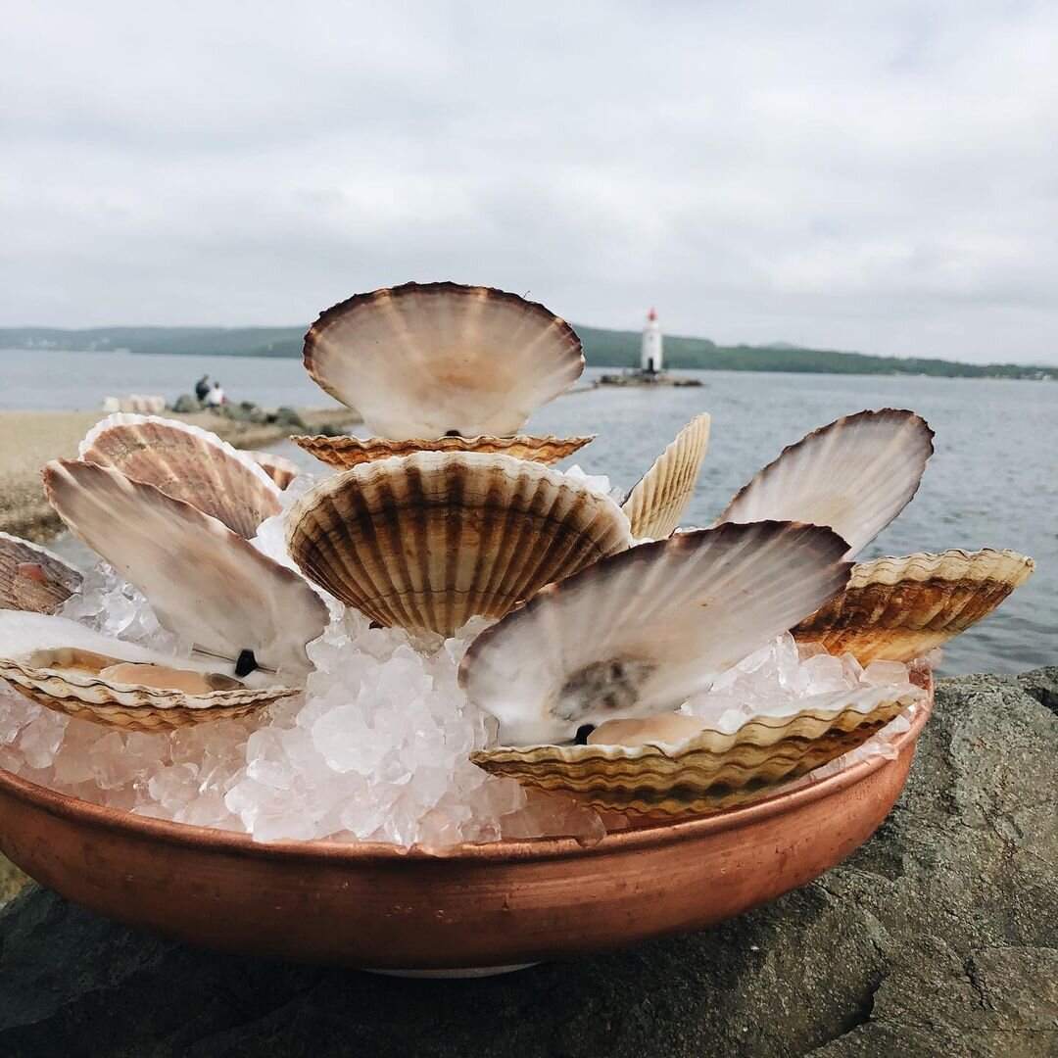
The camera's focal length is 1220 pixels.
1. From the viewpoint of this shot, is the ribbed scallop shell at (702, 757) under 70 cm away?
yes
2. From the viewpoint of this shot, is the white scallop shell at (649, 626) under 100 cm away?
yes
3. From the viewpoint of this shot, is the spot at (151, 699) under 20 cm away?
no
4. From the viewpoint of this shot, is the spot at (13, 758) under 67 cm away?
yes
